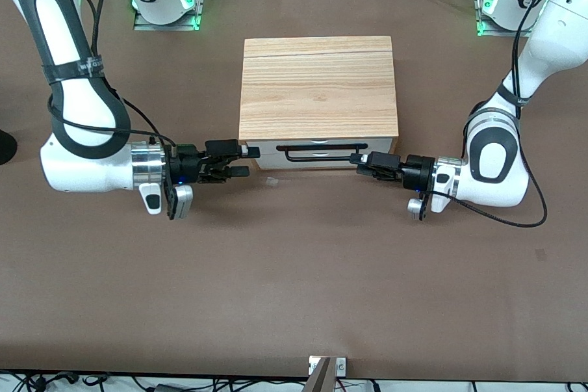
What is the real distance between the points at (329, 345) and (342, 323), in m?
0.06
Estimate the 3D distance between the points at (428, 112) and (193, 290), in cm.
76.9
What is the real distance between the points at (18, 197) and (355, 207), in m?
0.87
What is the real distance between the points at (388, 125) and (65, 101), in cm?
59.6
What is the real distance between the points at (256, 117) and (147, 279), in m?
0.48
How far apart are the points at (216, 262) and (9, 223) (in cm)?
54.5
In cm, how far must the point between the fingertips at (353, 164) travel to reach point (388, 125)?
11.4
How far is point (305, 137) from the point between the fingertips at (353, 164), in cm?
12.0
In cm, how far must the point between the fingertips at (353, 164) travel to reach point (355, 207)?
19.7
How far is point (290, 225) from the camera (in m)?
1.08
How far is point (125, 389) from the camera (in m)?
0.96
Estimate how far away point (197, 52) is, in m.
1.24
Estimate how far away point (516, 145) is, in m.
0.77
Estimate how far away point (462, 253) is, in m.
1.05
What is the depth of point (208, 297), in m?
1.02
